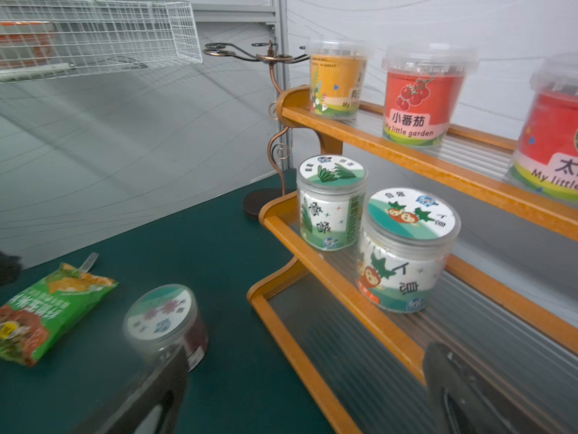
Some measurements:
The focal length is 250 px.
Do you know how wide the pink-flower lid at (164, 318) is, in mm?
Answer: The real-world width of the pink-flower lid at (164, 318) is close to 89mm.
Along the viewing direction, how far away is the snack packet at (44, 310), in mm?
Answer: The snack packet at (44, 310) appears at a camera distance of 381mm.
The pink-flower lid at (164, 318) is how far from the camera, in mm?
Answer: The pink-flower lid at (164, 318) appears at a camera distance of 321mm.
